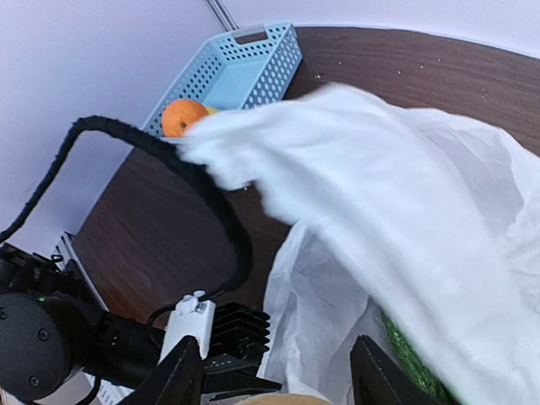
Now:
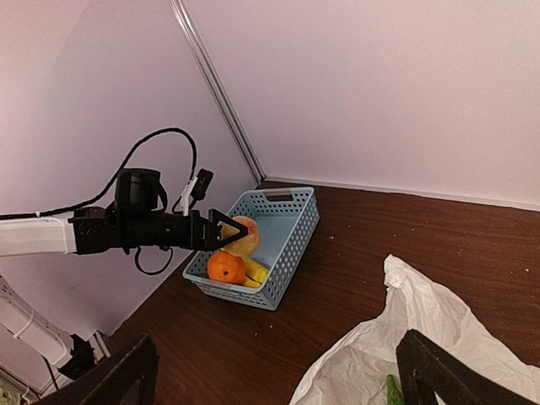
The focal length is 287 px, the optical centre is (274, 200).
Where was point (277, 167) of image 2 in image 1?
[250, 15]
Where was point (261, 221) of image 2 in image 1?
[232, 71]
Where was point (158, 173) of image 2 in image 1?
moved
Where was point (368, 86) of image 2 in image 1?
out of view
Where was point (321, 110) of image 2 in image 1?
out of view
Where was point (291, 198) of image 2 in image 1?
[265, 36]
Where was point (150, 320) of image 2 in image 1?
[112, 204]
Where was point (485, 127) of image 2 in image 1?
out of view
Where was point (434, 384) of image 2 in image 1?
on the gripper
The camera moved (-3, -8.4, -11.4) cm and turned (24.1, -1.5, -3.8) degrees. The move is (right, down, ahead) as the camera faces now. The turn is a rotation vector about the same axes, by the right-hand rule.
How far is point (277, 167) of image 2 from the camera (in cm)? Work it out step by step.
In image 1: (250, 15)
Lens distortion: too large to triangulate
Depth ≈ 93.0 cm
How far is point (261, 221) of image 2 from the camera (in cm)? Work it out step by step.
In image 1: (232, 71)
Lens distortion: too large to triangulate
Depth ≈ 76.4 cm
